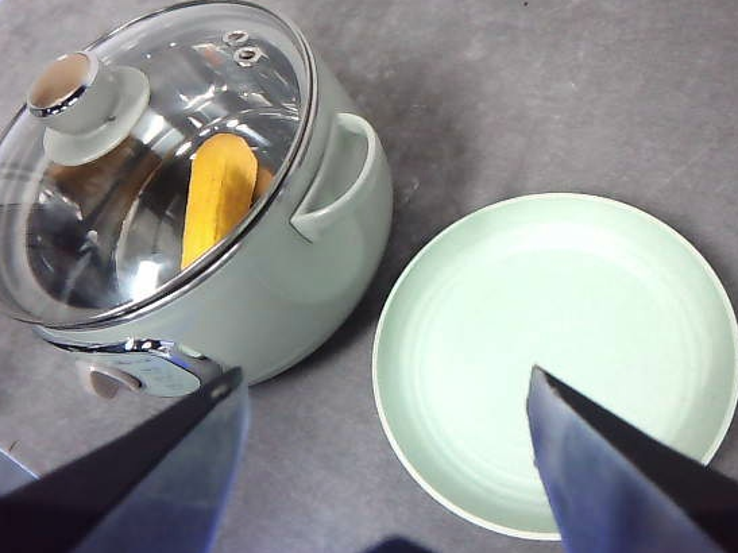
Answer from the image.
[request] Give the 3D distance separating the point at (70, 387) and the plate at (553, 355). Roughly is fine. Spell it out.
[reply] Thirty-nine centimetres.
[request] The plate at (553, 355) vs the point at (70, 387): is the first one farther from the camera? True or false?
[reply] False.
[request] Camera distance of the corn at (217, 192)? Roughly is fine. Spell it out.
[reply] Forty-one centimetres.
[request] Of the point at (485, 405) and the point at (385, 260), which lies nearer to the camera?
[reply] The point at (485, 405).
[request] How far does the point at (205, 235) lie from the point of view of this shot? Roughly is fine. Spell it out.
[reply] Forty centimetres.
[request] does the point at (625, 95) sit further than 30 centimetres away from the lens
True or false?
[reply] True.
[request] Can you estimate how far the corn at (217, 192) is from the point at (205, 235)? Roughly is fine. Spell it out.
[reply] Three centimetres.
